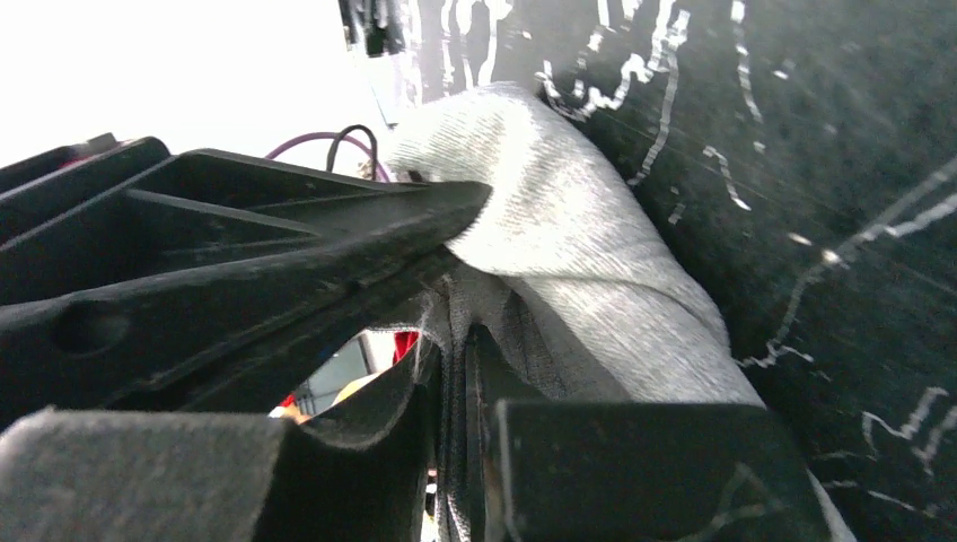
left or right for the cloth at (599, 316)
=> right
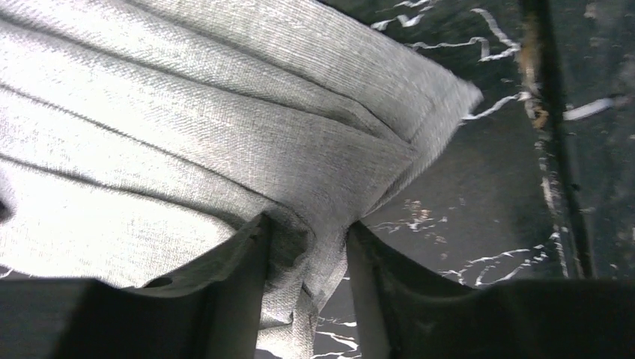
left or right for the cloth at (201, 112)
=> left
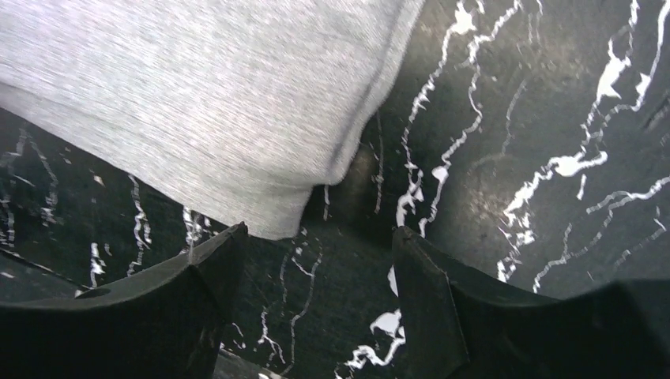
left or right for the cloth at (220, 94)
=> left
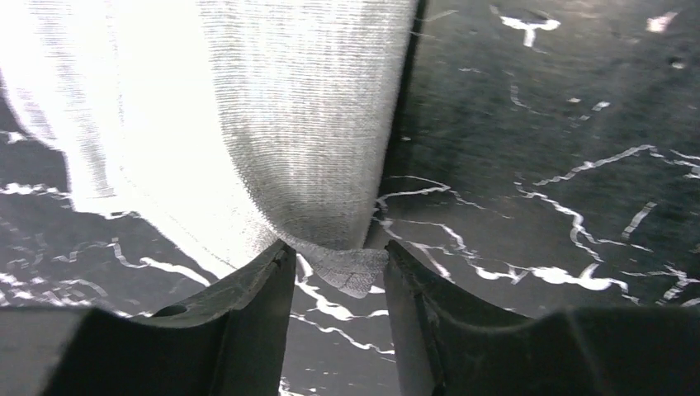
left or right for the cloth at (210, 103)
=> left
